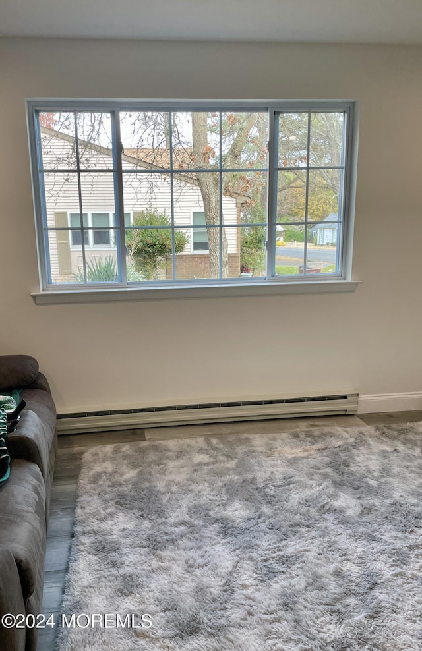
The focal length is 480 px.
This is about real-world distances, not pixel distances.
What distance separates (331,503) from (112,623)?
3.82 ft

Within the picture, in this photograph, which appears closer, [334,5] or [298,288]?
[334,5]

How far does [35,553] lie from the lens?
4.95 feet

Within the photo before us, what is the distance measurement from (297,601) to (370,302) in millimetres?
2172

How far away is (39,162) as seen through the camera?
9.83 feet

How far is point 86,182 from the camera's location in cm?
307

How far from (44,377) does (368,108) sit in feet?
8.72

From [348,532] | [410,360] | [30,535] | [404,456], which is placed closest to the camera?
[30,535]

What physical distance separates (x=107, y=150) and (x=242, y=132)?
2.92 feet

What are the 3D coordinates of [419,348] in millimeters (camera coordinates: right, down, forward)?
(1528, 171, 3523)

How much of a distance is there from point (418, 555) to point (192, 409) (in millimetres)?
1689

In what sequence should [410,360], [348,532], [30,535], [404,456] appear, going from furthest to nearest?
1. [410,360]
2. [404,456]
3. [348,532]
4. [30,535]

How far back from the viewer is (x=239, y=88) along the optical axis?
3.00 metres

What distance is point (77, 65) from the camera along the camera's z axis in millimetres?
2838

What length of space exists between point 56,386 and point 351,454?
1912 mm

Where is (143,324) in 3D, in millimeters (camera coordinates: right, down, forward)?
(-447, -7, 3184)

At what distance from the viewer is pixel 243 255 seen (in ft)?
10.9

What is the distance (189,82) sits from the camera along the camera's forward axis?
2951mm

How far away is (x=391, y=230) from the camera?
330cm

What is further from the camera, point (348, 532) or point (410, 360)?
point (410, 360)

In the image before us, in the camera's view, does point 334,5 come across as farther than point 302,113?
No

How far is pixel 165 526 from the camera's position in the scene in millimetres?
2172

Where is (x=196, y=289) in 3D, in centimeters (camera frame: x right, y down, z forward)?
(-10, -24, 318)
